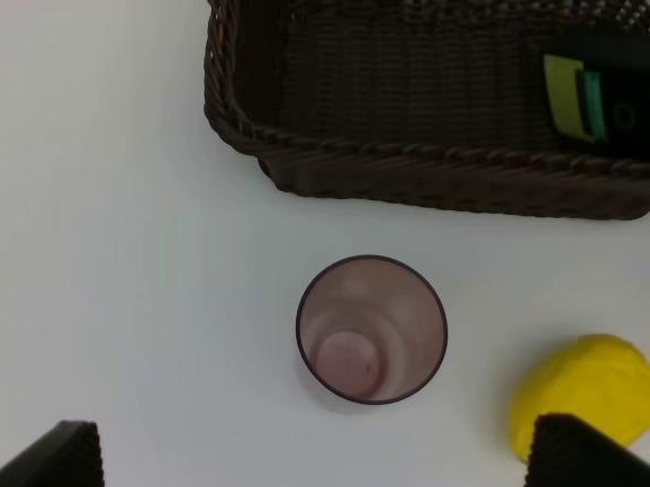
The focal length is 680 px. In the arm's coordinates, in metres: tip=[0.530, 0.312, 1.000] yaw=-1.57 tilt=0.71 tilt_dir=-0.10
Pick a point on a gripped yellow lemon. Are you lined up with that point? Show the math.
Gripped yellow lemon: pixel (594, 379)
Going straight down, the gripper lands at: (258, 472)
Error right in the picture ≈ 0.166 m
Error up in the picture ≈ 0.043 m
Picture right, in the arm's axes = (cos(yaw), sin(yaw)) = (cos(-1.57), sin(-1.57)) = (0.001, -1.000)
Picture up, in the arm's axes = (-sin(yaw), cos(yaw)) = (1.000, 0.001)
Move = error right · picture right + error up · picture up = 0.166 · (0.001, -1.000) + 0.043 · (1.000, 0.001) = (0.043, -0.166) m
Target = tip + move = (0.530, 0.312) + (0.043, -0.166) = (0.573, 0.146) m
Distance to move = √(0.043² + (-0.166)²) = 0.171 m
Lined up (within 0.02 m)? 0.171 ≥ 0.02, so no
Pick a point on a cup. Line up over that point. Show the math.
Cup: pixel (371, 323)
Going straight down, the gripper lands at: (258, 472)
Error right in the picture ≈ 0.066 m
Error up in the picture ≈ 0.085 m
Picture right, in the arm's axes = (cos(yaw), sin(yaw)) = (cos(-1.57), sin(-1.57)) = (0.001, -1.000)
Picture up, in the arm's axes = (-sin(yaw), cos(yaw)) = (1.000, 0.001)
Move = error right · picture right + error up · picture up = 0.066 · (0.001, -1.000) + 0.085 · (1.000, 0.001) = (0.085, -0.066) m
Target = tip + move = (0.530, 0.312) + (0.085, -0.066) = (0.615, 0.246) m
Distance to move = √(0.085² + (-0.066)²) = 0.108 m
Lined up before the move (within 0.02 m)? 0.108 ≥ 0.02, so no
